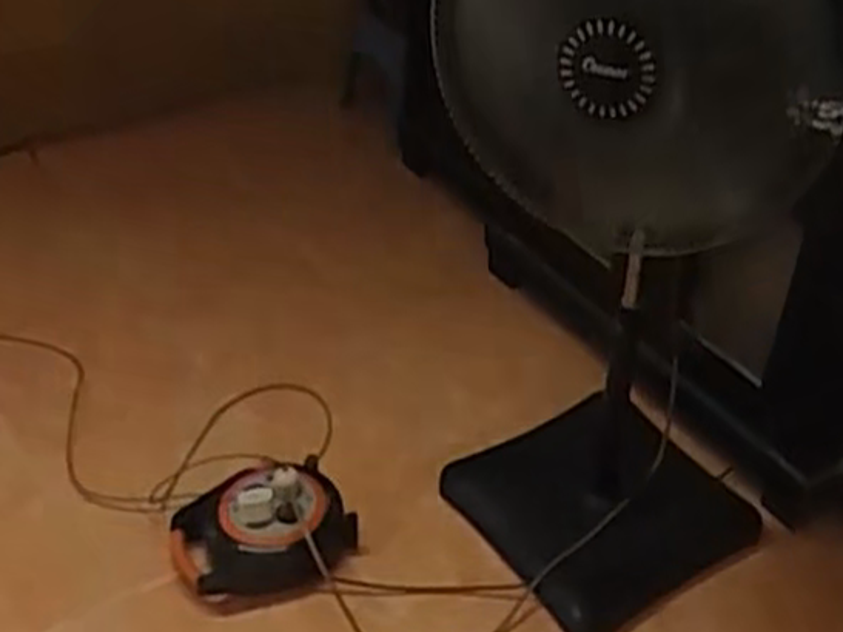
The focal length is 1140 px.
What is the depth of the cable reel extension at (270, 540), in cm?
154.7
